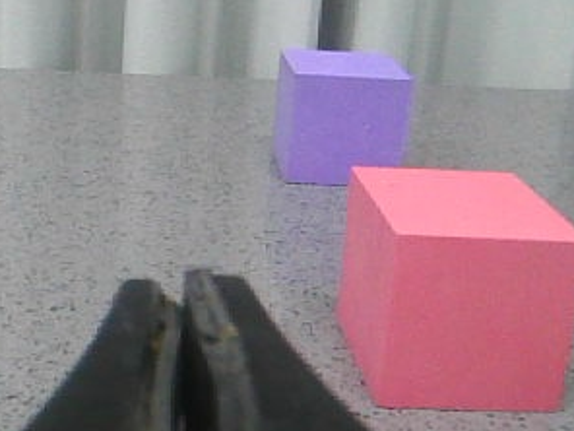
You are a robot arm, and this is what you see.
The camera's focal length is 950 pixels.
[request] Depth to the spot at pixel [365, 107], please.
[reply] 19.6 in
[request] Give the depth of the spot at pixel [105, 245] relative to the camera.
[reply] 16.2 in
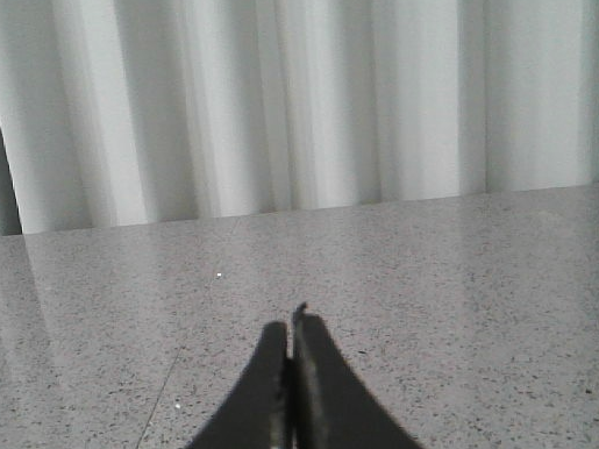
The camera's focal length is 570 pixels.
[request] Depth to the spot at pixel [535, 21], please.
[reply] 26.5 in
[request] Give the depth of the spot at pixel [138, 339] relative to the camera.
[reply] 16.4 in
